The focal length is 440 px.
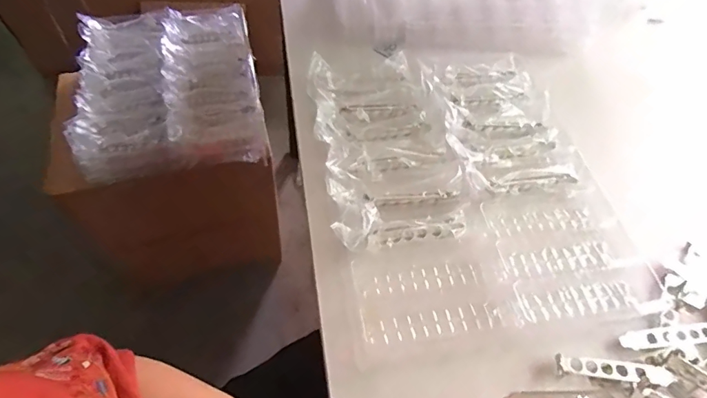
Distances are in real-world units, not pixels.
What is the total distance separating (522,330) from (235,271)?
858 millimetres

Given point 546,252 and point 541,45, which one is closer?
point 546,252

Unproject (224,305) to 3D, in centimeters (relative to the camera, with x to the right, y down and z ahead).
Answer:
(-35.3, 29.2, 120.7)

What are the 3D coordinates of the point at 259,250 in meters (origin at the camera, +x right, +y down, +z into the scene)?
(-0.248, 0.135, 1.159)

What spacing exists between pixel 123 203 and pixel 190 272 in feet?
0.920

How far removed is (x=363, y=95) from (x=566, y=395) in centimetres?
44.2

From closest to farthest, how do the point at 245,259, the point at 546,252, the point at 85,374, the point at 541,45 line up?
the point at 85,374
the point at 546,252
the point at 541,45
the point at 245,259

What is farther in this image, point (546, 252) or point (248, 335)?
point (248, 335)

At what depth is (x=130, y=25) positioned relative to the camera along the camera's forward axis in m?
0.995

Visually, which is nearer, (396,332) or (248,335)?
(396,332)

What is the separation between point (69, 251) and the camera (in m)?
0.913

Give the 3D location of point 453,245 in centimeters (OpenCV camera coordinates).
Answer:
(11.6, 5.4, 51.6)

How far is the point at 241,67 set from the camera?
0.908 metres

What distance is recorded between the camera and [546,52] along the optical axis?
0.733m

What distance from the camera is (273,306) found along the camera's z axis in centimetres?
128.1

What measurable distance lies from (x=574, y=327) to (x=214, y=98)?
73.8cm

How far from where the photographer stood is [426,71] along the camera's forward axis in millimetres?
623

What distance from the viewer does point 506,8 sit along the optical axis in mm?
709

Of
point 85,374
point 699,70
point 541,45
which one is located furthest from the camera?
point 699,70

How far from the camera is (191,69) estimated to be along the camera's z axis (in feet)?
3.035

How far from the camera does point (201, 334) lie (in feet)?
3.957

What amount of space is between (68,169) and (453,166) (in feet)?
2.340

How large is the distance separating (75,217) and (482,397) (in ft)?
2.722
